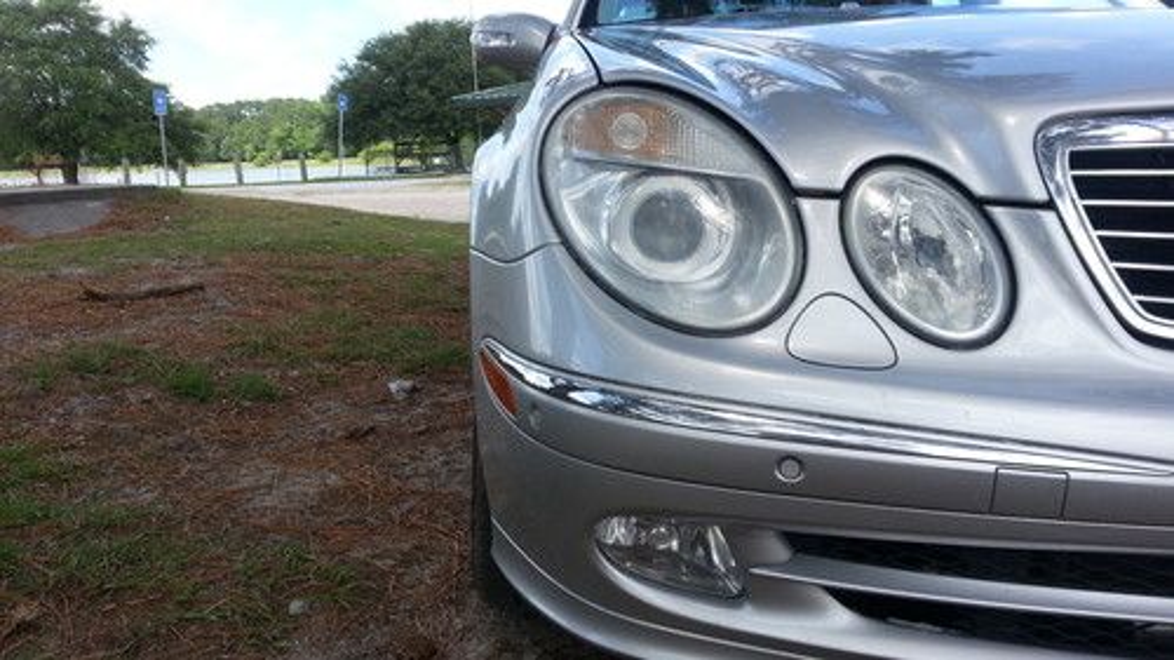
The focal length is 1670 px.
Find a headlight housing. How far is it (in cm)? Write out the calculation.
Pixel: (672, 210)
Edges: (559, 116), (783, 304)
Span in the image = sqrt((783 - 559)**2 + (304 - 116)**2) = 292 px
Actual span ~ 29.0 cm
Distance = focal length * actual span / span in the image = 1670 * 29.0 / 292 = 165.9 cm
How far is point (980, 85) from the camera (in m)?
1.670
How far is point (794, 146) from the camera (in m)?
1.641
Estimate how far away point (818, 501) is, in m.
1.569
